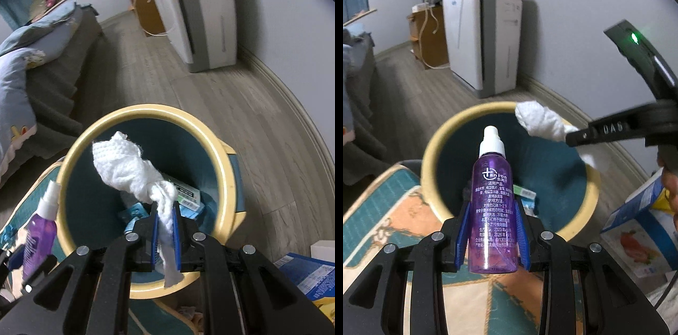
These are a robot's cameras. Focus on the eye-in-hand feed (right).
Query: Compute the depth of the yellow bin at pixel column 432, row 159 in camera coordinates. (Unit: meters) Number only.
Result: 0.222
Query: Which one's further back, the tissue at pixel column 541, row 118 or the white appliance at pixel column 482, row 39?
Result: white appliance
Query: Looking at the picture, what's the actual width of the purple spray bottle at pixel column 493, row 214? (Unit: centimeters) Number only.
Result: 3.0
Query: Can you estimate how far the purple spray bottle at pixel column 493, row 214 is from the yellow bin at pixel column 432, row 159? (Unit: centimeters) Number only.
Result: 15.8
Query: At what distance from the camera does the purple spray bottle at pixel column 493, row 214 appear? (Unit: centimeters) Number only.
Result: 9.6
